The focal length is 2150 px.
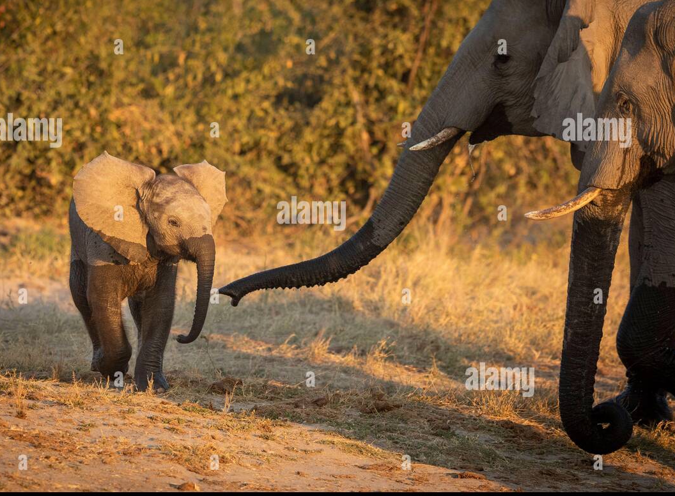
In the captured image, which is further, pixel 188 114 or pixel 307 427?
pixel 188 114

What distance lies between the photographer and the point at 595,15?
12.9 m

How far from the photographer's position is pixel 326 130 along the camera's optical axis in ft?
83.8

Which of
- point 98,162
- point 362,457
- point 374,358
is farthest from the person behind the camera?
point 374,358

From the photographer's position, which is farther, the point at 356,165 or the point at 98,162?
the point at 356,165

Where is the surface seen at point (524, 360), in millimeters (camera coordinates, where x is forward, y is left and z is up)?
(17490, -1516, -910)

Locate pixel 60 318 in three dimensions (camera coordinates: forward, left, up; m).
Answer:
(17.68, 2.28, -0.58)

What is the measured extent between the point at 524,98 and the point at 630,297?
1387 millimetres

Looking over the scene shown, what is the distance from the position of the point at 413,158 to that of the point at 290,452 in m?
2.57

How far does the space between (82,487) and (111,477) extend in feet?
1.22

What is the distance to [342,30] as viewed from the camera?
995 inches

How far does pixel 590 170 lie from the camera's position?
34.6 ft

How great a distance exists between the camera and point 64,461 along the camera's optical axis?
1001cm

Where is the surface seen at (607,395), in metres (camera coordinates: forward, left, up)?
(15.61, -1.95, -1.07)

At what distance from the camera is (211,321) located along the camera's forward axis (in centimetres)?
1836

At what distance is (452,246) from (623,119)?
47.9 ft

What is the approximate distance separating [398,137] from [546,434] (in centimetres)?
1277

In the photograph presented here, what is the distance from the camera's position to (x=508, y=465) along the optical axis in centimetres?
1170

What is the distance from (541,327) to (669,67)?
852cm

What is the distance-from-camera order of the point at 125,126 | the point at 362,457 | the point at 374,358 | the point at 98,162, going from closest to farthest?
the point at 362,457 → the point at 98,162 → the point at 374,358 → the point at 125,126

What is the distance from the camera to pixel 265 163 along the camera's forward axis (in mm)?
25411

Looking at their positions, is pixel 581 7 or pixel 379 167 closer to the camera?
pixel 581 7

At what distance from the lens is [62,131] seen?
23915mm
